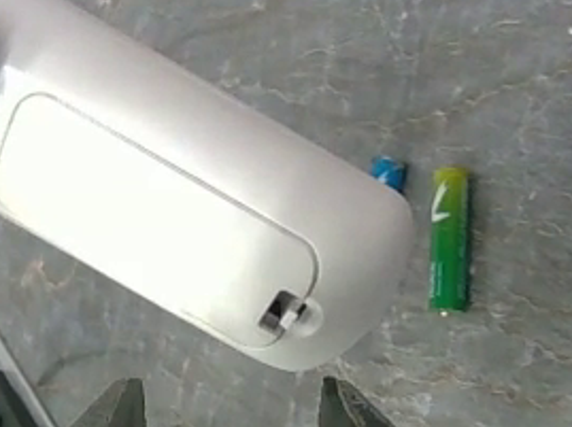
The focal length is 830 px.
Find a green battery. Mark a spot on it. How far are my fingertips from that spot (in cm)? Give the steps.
Where the fingertips would meet: pixel (228, 398), depth ≈ 14.9 cm
Green battery: pixel (449, 219), depth ≈ 23.9 cm
Forward = object depth − fingertip depth = 23.9 − 14.9 = 9.0 cm
Right of the fingertips ≈ 6.2 cm
Down from the fingertips ≈ -4.0 cm
Total distance = √(forward² + right² + down²) = √(9.0² + 6.2² + (-4.0)²) = 11.6 cm
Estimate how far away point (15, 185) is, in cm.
15.4
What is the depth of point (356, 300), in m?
0.15
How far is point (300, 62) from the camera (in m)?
0.32
